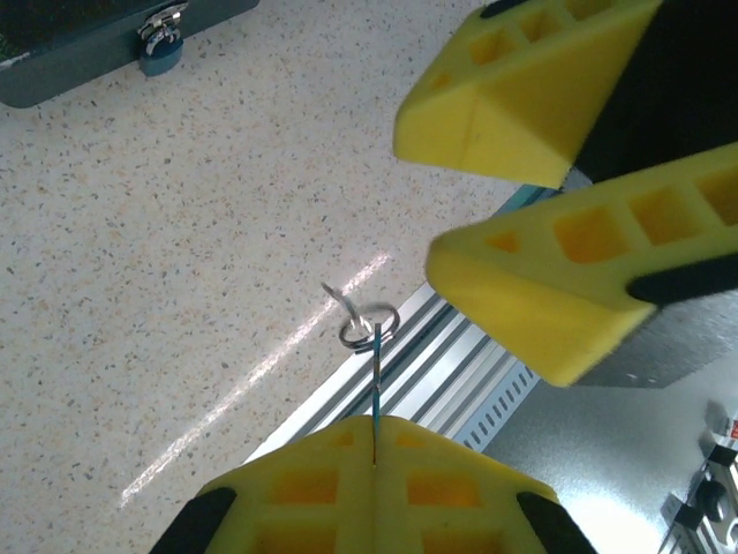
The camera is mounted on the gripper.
Does point (60, 112) or point (632, 83) sit farther from the camera?
[A] point (60, 112) [B] point (632, 83)

[A] point (60, 112)

Is point (295, 218) or is the small padlock near (163, 45) the farther one from the camera?
[A] the small padlock near (163, 45) [B] point (295, 218)

[B] point (295, 218)

Depth estimate for point (202, 134), please.
[A] 28.6 cm [B] 19.6 cm [C] 41.6 cm

[A] 28.6 cm

